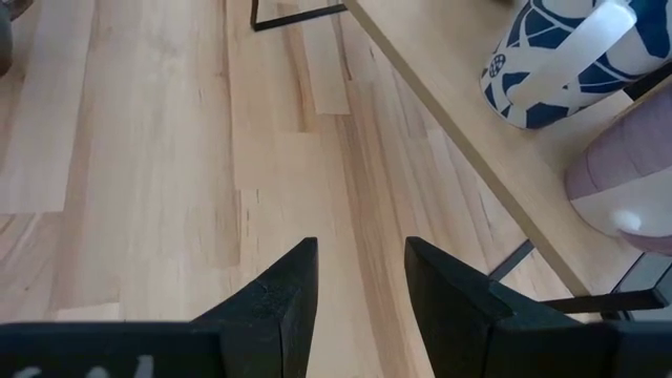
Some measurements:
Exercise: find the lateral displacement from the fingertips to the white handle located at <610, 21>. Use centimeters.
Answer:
right: 11.8
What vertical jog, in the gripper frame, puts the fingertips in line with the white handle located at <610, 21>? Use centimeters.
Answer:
up: 7.5
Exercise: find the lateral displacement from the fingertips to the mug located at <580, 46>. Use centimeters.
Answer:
right: 10.9
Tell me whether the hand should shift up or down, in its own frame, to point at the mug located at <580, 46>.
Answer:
up
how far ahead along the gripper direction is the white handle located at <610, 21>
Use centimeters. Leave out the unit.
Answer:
7.9
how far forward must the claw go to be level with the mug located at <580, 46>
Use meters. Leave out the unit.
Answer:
0.083
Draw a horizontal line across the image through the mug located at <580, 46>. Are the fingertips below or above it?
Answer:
below
